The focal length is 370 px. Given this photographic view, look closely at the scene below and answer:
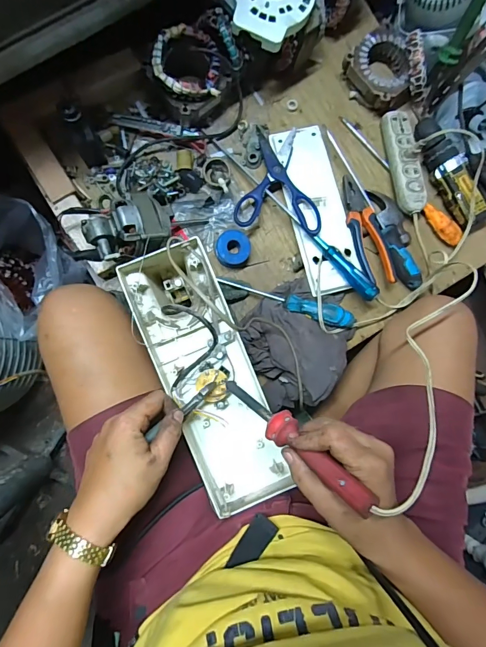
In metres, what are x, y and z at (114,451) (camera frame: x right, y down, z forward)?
(-0.109, 0.109, 0.319)

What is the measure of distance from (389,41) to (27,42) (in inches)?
21.61

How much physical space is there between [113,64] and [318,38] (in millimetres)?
319

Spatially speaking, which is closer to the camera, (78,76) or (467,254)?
(78,76)

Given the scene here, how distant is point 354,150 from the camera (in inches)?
25.45

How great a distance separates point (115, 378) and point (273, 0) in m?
0.539

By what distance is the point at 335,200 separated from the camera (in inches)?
24.08

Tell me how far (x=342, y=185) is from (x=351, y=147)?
83 millimetres

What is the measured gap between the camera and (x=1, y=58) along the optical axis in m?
0.504

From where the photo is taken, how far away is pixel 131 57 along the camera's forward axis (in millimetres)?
579

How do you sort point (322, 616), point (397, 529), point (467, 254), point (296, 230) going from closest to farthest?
point (322, 616) → point (397, 529) → point (296, 230) → point (467, 254)

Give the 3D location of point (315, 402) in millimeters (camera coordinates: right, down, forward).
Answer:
(112, 123, 580)

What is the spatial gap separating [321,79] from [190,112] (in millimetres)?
248

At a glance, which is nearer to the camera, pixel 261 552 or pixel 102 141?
pixel 261 552

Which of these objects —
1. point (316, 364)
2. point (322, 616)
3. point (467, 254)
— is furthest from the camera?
point (467, 254)

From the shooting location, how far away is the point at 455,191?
1.995 feet

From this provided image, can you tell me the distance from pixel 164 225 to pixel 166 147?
0.171m

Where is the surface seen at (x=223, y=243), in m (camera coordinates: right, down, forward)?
(-0.031, -0.125, 0.582)

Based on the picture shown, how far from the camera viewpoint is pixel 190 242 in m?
0.404

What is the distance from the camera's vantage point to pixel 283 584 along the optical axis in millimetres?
288

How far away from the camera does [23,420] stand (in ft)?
2.846

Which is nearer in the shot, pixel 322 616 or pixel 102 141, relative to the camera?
pixel 322 616

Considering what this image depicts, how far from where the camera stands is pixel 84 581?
27.7 centimetres
